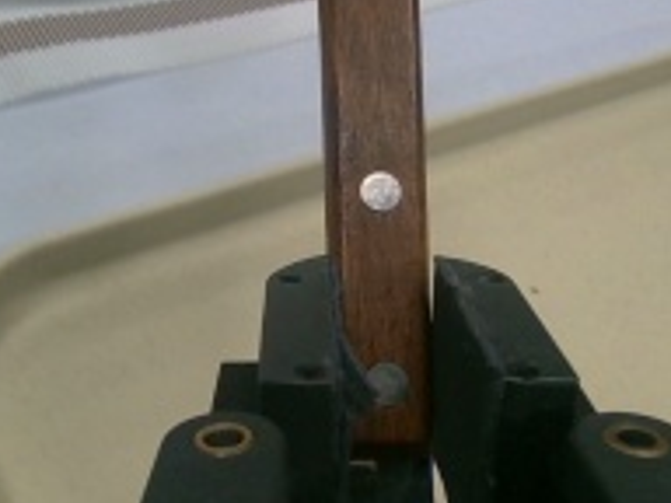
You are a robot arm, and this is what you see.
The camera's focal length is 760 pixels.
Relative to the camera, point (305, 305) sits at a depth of 0.093 m.
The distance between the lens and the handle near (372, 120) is 0.109 m.
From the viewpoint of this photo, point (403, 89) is 0.110 m away.
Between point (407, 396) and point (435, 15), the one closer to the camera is point (407, 396).
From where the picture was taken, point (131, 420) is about 0.152 m away.
